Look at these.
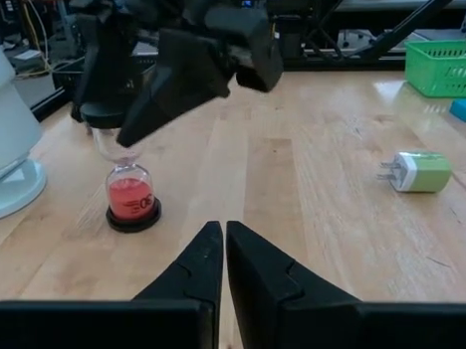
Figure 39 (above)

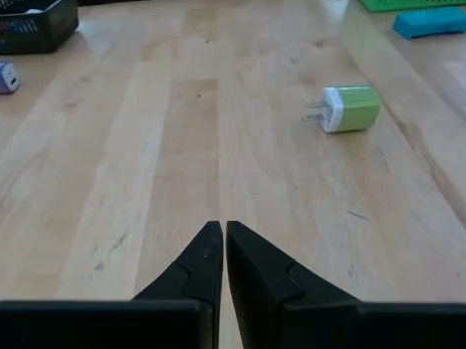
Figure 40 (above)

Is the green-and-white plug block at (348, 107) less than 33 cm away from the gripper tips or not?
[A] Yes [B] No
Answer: [A]
